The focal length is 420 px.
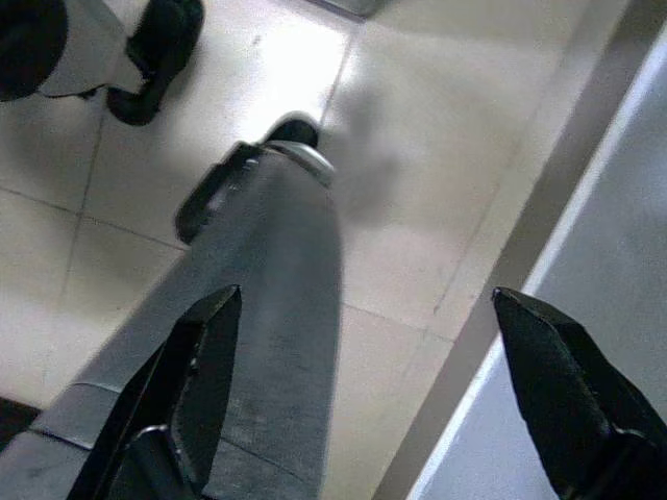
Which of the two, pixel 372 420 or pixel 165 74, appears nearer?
pixel 165 74

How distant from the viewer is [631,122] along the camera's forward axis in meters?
0.548

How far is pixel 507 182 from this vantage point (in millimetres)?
672

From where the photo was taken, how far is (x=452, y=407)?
678 millimetres

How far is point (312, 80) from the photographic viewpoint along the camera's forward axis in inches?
23.78

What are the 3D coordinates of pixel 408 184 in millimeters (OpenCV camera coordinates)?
(116, -91, 663)

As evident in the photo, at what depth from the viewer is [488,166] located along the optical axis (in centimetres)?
66.3

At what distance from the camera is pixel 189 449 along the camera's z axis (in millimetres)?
74

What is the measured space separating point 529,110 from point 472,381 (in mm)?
421

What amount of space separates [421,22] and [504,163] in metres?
0.246

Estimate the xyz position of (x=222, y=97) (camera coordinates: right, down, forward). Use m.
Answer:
(-0.159, -0.208, 0.602)

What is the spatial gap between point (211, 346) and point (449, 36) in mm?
622

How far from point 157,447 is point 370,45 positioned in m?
0.619

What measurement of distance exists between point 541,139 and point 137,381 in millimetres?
687

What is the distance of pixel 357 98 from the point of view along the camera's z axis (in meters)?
0.618

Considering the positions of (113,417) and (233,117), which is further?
(233,117)

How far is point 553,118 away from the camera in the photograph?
2.058ft

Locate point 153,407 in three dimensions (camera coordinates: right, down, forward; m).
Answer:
(-0.030, 0.028, 0.070)

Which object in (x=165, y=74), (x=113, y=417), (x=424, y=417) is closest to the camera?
(x=113, y=417)

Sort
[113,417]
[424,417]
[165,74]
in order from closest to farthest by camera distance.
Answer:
[113,417] < [165,74] < [424,417]

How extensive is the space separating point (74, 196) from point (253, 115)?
300 millimetres

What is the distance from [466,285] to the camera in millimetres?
711

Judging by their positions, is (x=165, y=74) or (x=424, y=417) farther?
(x=424, y=417)
